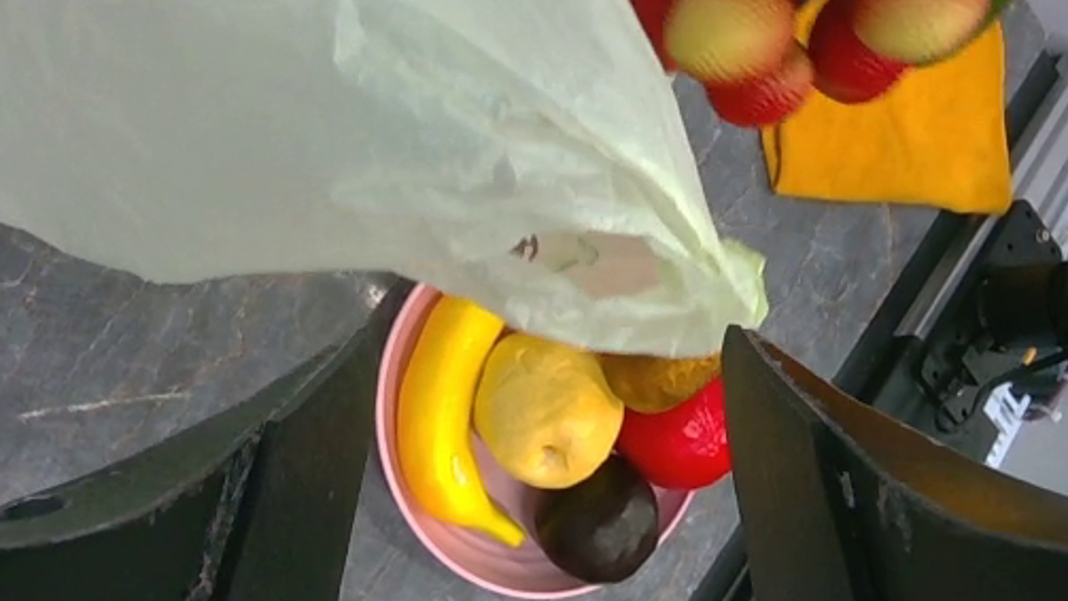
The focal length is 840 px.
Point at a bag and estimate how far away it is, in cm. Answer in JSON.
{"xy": [262, 3], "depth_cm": 17.1}
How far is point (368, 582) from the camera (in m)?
0.412
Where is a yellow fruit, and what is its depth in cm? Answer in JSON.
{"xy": [546, 410], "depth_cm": 38.9}
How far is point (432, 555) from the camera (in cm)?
42.8
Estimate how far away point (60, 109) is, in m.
0.213
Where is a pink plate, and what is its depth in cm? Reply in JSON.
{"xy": [523, 572], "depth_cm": 42.8}
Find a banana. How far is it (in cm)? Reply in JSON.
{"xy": [461, 332], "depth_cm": 41.4}
